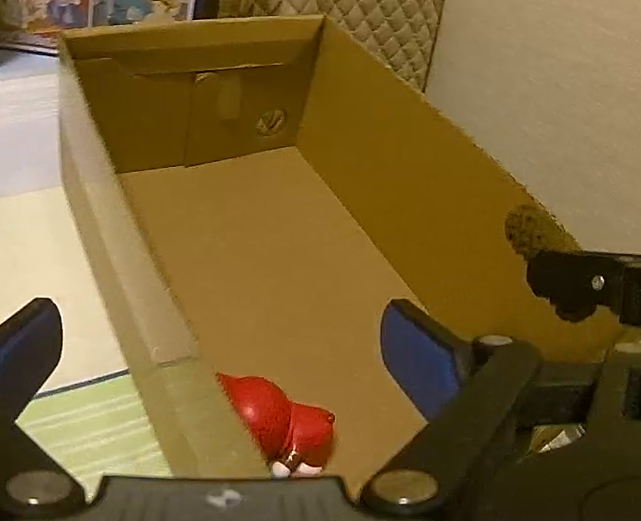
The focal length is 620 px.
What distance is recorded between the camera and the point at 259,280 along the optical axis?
1.433 ft

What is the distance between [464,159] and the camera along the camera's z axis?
14.85 inches

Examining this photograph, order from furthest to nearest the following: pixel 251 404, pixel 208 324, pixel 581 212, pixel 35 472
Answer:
pixel 581 212
pixel 208 324
pixel 251 404
pixel 35 472

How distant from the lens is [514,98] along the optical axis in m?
0.859

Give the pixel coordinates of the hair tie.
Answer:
(522, 230)

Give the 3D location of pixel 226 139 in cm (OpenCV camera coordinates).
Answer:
(-7.6, -9.8, 49.6)

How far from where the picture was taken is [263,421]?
31.9 cm

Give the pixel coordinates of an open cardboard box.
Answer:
(106,205)

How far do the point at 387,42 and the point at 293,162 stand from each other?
1.412 ft

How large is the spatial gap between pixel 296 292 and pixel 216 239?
0.236ft

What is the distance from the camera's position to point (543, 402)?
3.66 inches

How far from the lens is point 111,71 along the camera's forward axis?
39.1 cm

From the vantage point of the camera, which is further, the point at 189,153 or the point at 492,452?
the point at 189,153

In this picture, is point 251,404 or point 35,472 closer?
point 35,472

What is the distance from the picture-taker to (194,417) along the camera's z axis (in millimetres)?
236

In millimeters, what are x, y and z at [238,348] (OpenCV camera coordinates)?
(-51, 56, 393)

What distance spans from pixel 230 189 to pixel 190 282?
10.4cm

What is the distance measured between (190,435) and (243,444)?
0.064 meters

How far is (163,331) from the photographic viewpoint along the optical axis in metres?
0.246
